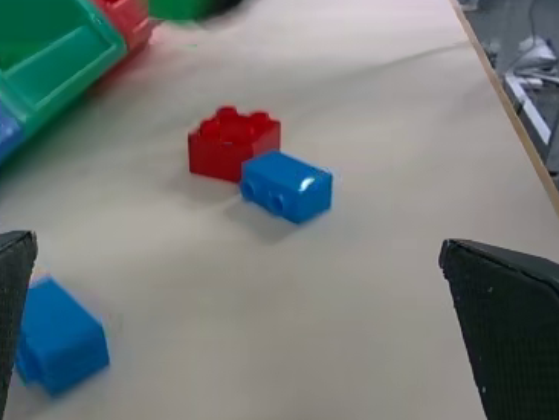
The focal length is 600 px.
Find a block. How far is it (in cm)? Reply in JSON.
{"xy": [280, 184], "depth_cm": 23.7}
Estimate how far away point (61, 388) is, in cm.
16.9
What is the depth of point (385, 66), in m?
0.38
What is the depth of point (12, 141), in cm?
25.4
